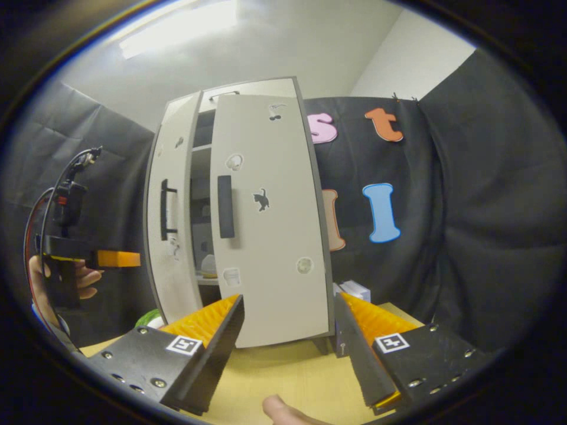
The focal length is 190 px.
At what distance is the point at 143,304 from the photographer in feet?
2.162

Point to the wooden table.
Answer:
(287, 366)

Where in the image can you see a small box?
(355, 290)

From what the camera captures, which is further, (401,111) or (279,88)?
(401,111)

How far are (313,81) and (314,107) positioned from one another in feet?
3.890

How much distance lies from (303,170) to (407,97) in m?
1.273

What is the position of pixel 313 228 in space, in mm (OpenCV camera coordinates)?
(71, 42, 443)

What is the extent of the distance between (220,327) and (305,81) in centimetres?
233.4

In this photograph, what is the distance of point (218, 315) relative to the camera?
104 millimetres

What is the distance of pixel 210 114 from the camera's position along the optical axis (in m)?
0.559

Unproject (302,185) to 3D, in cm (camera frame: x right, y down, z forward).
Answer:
(4.5, -7.4, 45.4)

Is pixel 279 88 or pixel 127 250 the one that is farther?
pixel 127 250

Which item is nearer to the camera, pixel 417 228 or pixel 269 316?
pixel 269 316

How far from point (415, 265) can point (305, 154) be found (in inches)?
32.38

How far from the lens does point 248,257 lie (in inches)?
15.21

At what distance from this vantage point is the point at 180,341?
0.060 meters

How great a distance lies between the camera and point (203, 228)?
0.762 meters

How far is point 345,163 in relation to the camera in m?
0.869

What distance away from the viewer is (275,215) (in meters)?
0.422
